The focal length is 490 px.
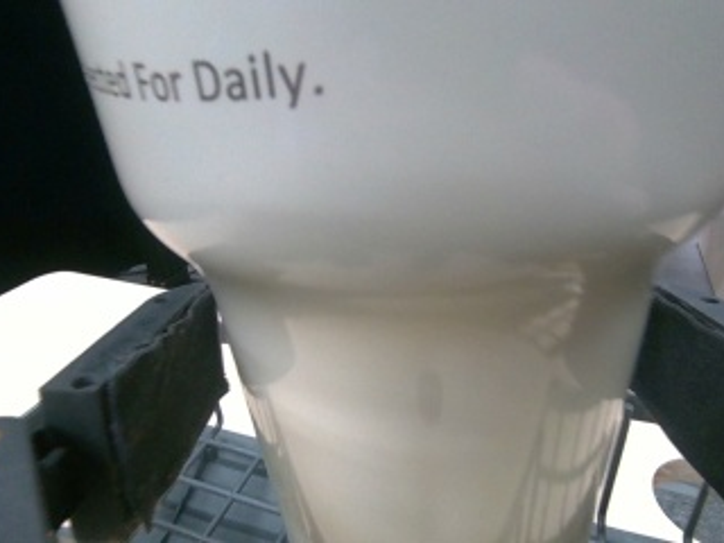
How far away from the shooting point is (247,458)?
238 millimetres

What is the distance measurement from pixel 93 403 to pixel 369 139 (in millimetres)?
50

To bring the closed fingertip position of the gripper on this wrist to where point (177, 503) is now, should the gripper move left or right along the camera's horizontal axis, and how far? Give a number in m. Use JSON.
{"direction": "left", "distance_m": 0.096}

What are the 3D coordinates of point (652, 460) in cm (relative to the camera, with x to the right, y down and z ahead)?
(15.3, 9.9, 25.1)

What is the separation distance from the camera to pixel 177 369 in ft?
0.261

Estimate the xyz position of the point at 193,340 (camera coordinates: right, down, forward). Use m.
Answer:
(-0.028, 0.012, 0.084)

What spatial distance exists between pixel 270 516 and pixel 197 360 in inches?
6.39

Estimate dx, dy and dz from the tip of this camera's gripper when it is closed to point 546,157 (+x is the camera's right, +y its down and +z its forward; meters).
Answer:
(0.004, -0.017, -0.068)

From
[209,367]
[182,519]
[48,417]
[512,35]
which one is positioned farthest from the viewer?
[182,519]

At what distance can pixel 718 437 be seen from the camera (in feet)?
0.239

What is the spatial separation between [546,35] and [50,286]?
0.542 metres

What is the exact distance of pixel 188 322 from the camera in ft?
0.271

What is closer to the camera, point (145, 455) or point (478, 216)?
point (478, 216)

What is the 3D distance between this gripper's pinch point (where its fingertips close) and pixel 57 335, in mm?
390

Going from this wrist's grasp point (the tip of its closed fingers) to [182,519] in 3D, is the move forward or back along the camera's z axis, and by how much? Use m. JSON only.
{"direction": "forward", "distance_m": 0.111}

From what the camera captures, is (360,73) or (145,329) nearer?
(360,73)

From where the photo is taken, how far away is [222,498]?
0.738ft

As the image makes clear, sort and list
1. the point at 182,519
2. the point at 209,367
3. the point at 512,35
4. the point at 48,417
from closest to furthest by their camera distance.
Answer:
the point at 512,35, the point at 48,417, the point at 209,367, the point at 182,519

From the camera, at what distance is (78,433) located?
0.216ft

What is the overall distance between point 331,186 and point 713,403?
0.229 feet

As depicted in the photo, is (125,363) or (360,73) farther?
(125,363)

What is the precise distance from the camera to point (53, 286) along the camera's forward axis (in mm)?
480

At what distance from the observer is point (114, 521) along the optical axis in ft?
0.228

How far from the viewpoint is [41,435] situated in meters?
0.066

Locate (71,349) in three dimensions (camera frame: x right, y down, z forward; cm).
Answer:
(-22.4, 6.0, 38.6)
